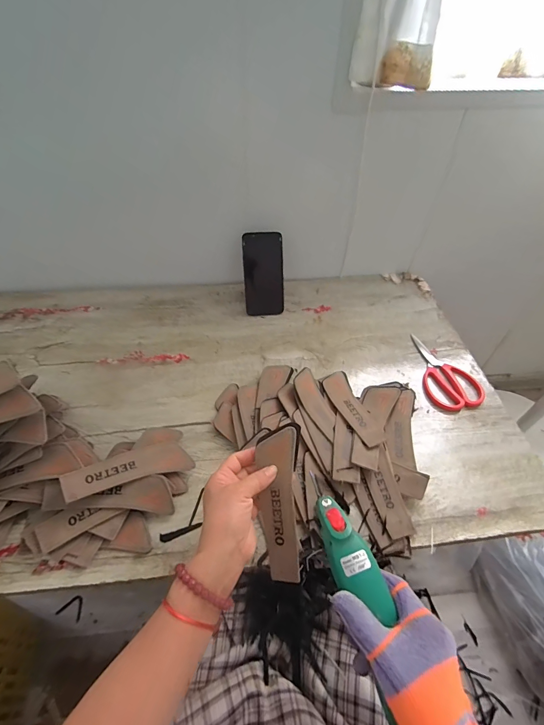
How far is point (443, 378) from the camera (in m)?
0.645
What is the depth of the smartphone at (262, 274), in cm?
73.2
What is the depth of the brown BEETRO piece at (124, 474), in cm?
47.1
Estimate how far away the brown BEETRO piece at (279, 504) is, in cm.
40.1
